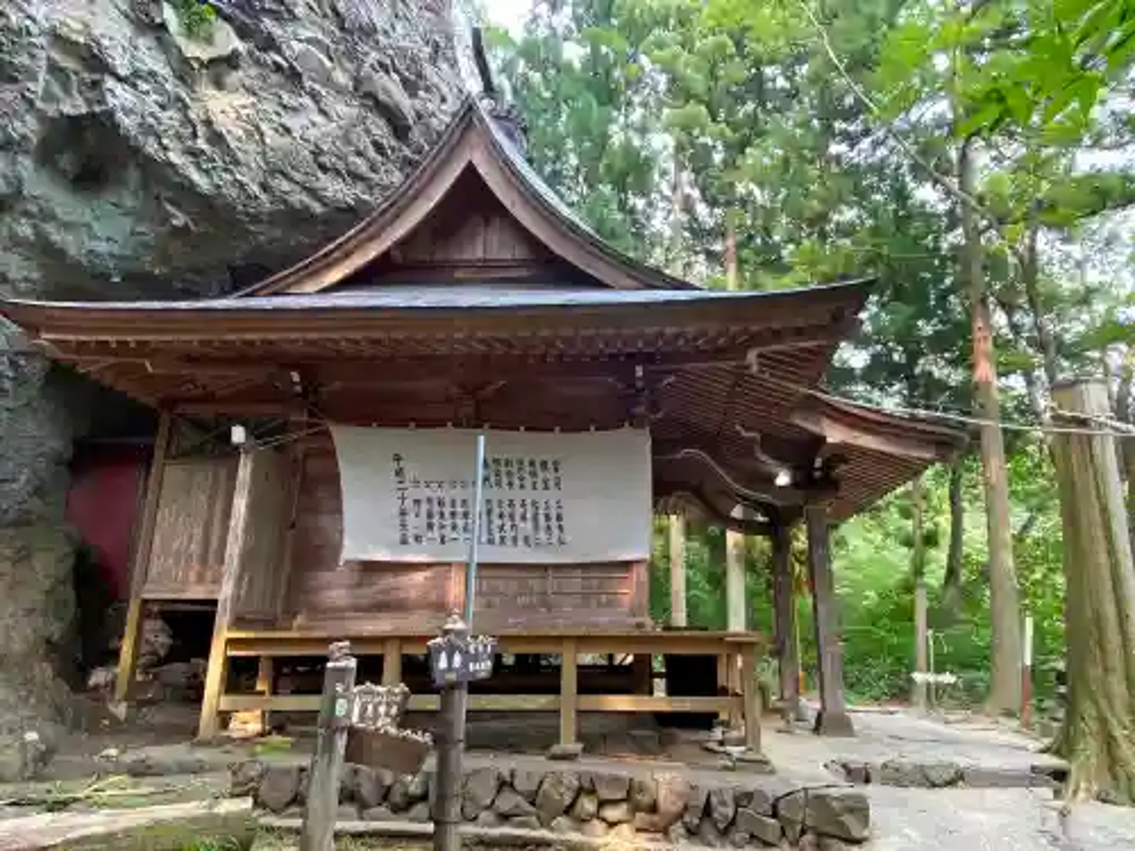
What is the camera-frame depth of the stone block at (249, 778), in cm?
608.6
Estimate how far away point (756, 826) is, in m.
5.625
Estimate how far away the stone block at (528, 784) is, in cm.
600.8
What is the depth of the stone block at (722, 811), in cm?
571.5
